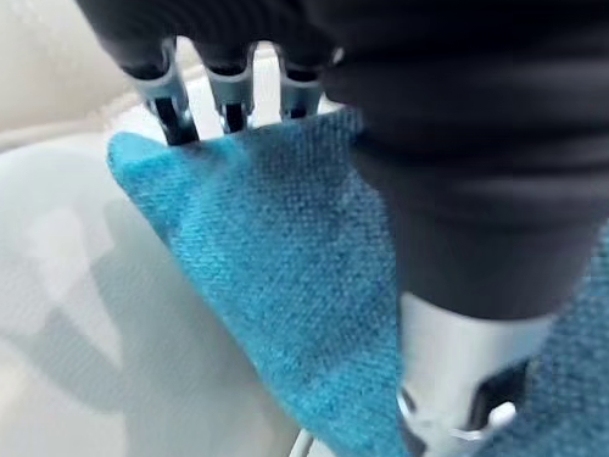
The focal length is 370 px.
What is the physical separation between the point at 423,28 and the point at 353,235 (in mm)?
64

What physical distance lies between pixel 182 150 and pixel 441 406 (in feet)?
0.34

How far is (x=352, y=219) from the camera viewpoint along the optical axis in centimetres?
10.5

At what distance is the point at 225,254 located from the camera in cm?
11.7

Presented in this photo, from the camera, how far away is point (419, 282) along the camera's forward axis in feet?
0.21

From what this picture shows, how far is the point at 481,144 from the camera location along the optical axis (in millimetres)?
51

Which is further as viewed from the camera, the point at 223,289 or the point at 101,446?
the point at 223,289

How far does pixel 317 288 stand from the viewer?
110 mm

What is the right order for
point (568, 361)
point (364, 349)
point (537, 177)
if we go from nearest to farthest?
point (537, 177)
point (568, 361)
point (364, 349)

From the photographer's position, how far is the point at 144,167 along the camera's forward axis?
0.397 ft

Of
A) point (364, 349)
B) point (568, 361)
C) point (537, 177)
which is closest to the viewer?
point (537, 177)

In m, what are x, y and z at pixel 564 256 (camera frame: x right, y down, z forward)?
(0.037, 0.004, 0.054)

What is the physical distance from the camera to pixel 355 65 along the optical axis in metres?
0.06

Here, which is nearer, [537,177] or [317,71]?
[537,177]

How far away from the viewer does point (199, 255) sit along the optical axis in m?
0.12

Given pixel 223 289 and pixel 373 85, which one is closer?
pixel 373 85

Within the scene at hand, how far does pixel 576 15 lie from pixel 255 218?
3.42 inches

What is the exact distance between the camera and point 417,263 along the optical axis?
62mm

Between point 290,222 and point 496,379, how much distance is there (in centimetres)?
6.5

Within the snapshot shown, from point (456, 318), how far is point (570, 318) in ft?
0.14

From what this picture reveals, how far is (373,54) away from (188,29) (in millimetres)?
37

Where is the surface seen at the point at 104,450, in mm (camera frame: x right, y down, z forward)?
(-53, 59, 92)

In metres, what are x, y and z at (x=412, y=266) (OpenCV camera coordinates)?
(0.018, 0.007, 0.063)
